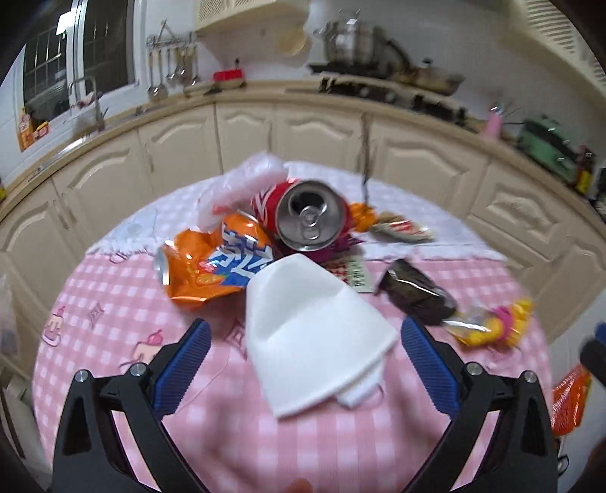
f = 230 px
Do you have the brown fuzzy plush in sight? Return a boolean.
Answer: false
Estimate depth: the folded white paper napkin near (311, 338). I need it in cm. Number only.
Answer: 13.4
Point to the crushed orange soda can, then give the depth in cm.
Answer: (205, 266), 17.8 cm
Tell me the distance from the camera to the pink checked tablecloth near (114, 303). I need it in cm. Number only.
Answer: 16.8
